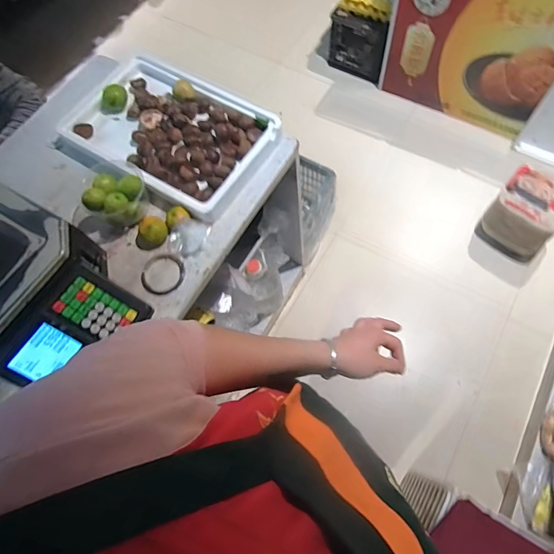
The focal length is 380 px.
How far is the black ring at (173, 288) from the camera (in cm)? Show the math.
Opposite edges: (140, 274), (185, 274)
Actual span ≈ 9.3 cm
Apparent span = 185 − 140 = 45 px
Distance from the camera = focal length × actual span / apparent span = 380 × 9.3 / 45 = 78.5 cm
